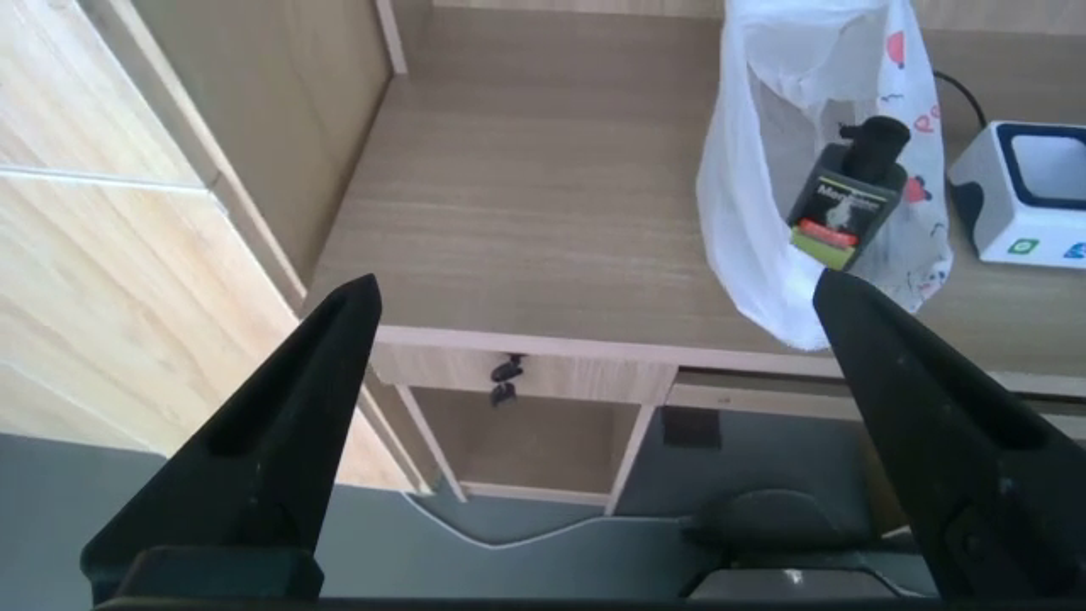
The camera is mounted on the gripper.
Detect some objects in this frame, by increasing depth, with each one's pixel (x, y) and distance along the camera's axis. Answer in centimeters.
black bottle: [850, 189], 40.5 cm
white plastic bag: [793, 72], 56.4 cm

